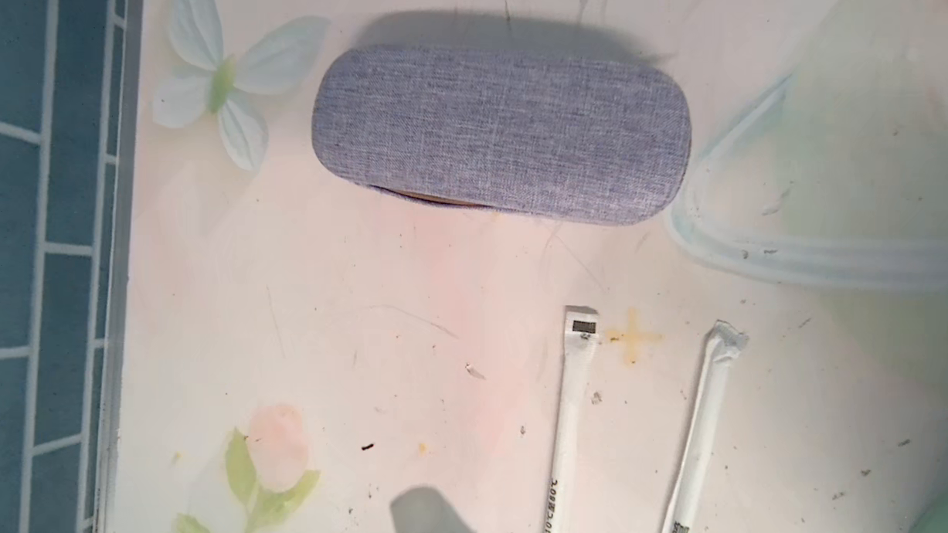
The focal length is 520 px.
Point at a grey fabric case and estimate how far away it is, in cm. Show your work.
Position in the image: (505, 134)
Edges: (315, 106), (688, 152)
Span in pixels = √((688 − 315)² + (152 − 106)²) = 376 px
Physical span ≈ 16.0 cm
Depth = focal length × physical span ÷ span in pixels = 520 × 16.0 ÷ 376 = 22.1 cm
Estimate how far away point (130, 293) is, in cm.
31.1
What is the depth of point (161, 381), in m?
0.31
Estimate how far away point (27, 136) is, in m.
0.31
